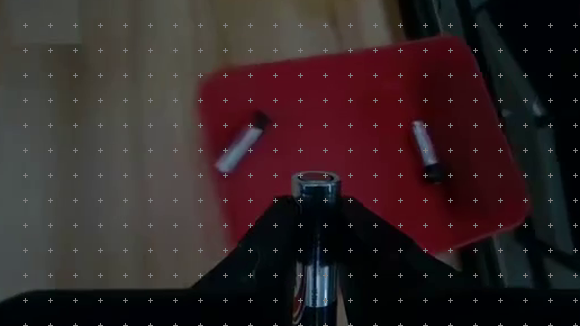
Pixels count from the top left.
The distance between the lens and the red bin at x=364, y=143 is 28 centimeters.
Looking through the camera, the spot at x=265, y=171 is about 25 centimeters away.
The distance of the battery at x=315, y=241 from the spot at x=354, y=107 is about 20 centimeters.
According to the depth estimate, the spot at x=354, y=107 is 28 centimeters from the camera.
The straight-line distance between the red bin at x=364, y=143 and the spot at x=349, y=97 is 4 centimeters.
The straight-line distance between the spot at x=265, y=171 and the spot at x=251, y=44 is 9 centimeters.
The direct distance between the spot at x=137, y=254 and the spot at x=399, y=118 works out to 21 centimeters.
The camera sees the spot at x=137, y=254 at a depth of 22 centimeters.
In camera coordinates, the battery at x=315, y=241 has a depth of 10 centimeters.
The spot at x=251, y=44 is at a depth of 26 centimeters.
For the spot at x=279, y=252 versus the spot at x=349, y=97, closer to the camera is the spot at x=279, y=252.
